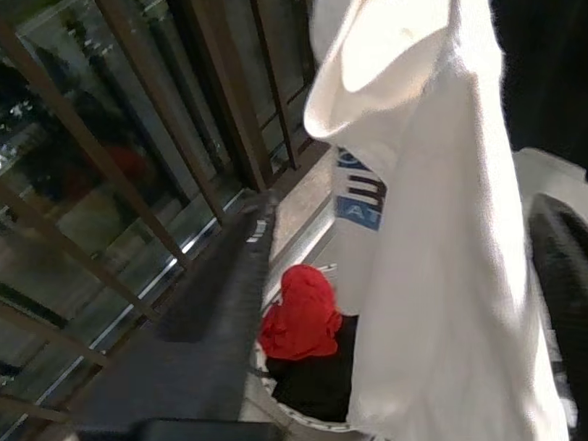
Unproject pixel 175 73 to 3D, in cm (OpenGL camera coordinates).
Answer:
(-19.9, 25.3, -84.8)

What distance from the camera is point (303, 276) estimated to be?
991 mm

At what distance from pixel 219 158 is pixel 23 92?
432mm

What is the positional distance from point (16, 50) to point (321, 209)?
2.410ft

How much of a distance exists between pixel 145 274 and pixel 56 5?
0.56 meters

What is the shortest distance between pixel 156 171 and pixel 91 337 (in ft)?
1.24

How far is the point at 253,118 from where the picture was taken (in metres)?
1.02

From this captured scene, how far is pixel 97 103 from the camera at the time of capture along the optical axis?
2.490ft

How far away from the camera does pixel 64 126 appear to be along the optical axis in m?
0.73

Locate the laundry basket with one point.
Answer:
(311, 423)

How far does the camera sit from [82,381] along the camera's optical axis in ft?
3.46

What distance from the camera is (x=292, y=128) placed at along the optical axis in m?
1.16

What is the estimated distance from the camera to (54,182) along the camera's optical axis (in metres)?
0.77

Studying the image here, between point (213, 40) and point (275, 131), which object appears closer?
point (213, 40)

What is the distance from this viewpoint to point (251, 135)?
3.459ft

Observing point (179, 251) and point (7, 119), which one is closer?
point (7, 119)

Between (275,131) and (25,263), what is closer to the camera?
(25,263)

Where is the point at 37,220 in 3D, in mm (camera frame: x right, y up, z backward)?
(-385, -1, -778)
